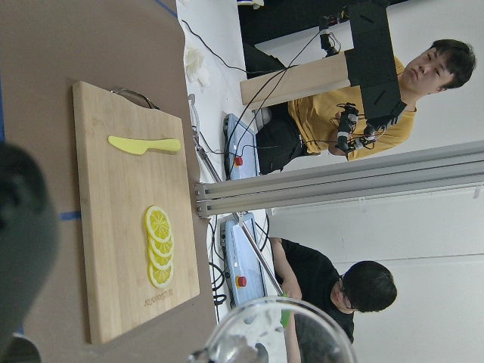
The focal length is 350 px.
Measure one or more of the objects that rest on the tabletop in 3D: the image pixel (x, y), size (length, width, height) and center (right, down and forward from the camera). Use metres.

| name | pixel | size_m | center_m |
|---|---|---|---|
| wooden cutting board | [116, 187] | [0.324, 0.227, 0.019] | [-0.151, 0.038, 0.537] |

